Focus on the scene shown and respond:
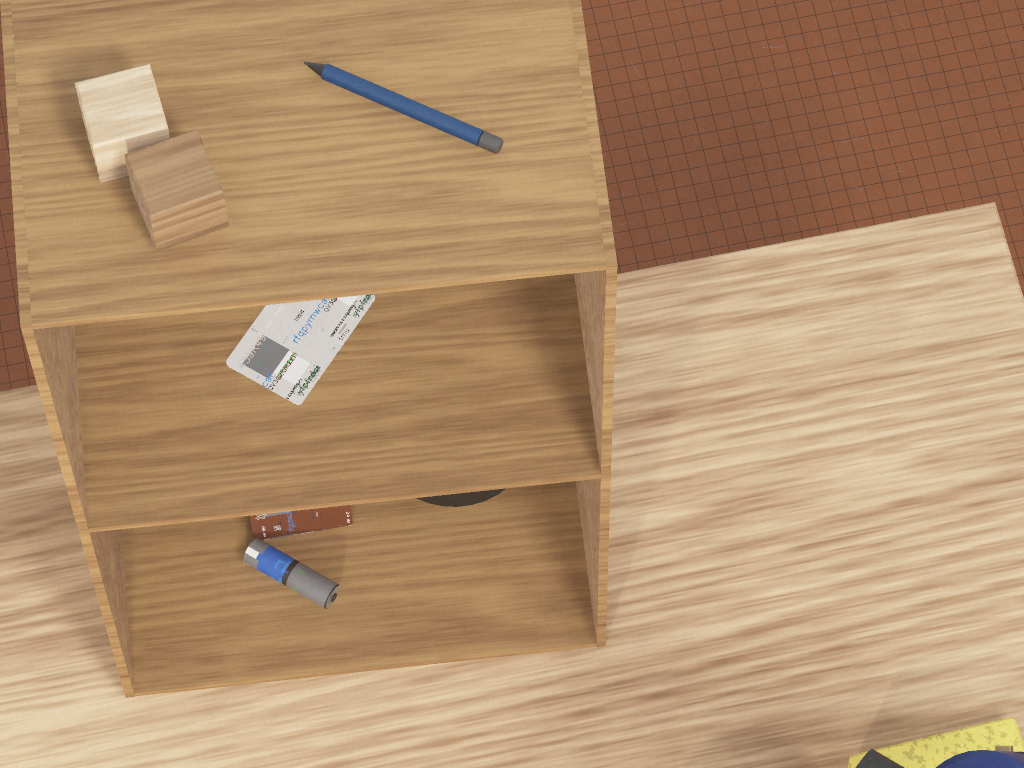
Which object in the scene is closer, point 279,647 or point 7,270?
point 279,647

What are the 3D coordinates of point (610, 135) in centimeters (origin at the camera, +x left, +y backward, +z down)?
(-9.0, -352.6, -22.8)

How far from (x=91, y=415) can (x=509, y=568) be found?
366 mm

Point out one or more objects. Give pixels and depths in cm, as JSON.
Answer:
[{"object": "cube", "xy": [121, 117], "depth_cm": 202.6}, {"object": "pen", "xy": [407, 107], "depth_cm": 206.4}]

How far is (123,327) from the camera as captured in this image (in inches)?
91.35

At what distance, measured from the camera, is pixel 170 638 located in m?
2.524

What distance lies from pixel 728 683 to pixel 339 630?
10.12 inches

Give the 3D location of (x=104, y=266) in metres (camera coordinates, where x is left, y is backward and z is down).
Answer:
(0.215, -2.034, -0.062)

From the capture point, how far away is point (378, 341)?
2.315 meters

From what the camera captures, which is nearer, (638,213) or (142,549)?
(142,549)

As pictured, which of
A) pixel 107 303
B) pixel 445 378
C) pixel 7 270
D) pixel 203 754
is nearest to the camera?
pixel 107 303

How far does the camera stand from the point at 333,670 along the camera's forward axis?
2.513m

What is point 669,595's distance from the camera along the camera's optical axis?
2539 mm

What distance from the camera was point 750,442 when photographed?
8.486ft

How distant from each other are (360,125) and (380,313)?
0.889 ft

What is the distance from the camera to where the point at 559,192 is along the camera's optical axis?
205.1cm

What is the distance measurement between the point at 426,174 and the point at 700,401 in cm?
58.4

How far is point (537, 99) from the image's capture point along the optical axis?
2.075 m
